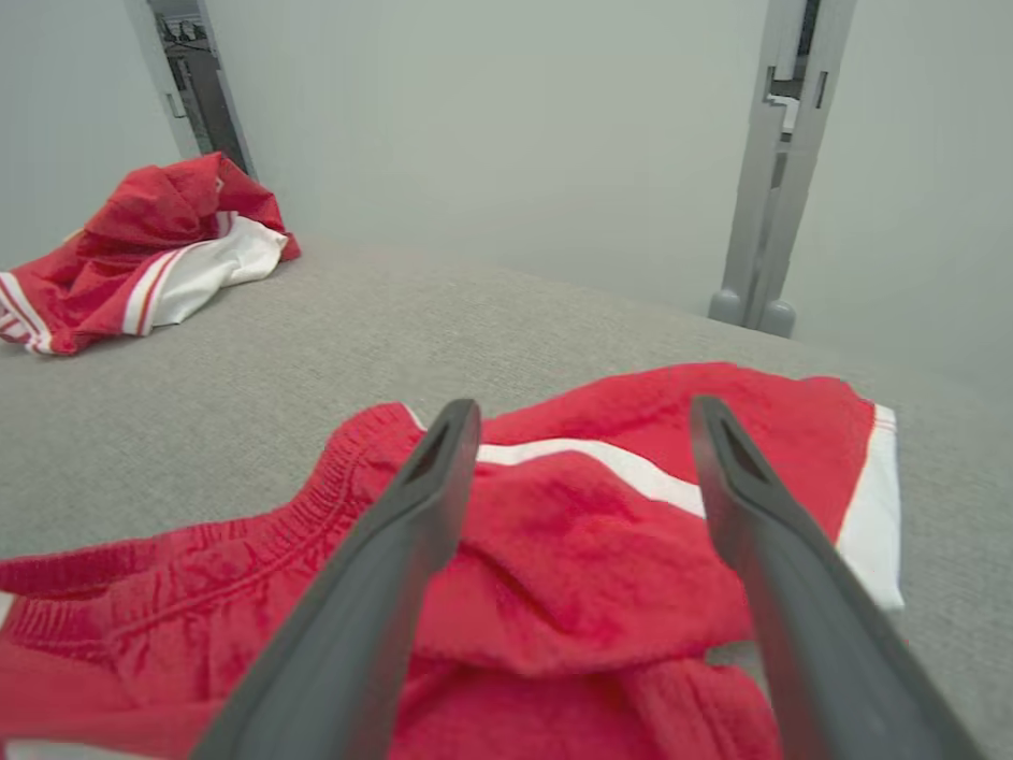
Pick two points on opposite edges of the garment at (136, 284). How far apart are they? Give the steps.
Actual span ≈ 9.2 cm
Opposite edges: (98, 211), (158, 325)
Apparent span = √((158 − 98)² + (325 − 211)²) = 129 px
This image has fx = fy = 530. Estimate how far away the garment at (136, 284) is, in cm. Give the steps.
Depth = focal length × actual span ÷ apparent span = 530 × 9.2 ÷ 129 = 37.8 cm
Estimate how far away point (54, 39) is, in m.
0.633
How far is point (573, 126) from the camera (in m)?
0.691
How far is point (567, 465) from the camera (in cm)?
18.3
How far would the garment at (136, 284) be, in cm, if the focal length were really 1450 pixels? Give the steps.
Depth = focal length × actual span ÷ apparent span = 1450 × 9.2 ÷ 129 = 103.4 cm
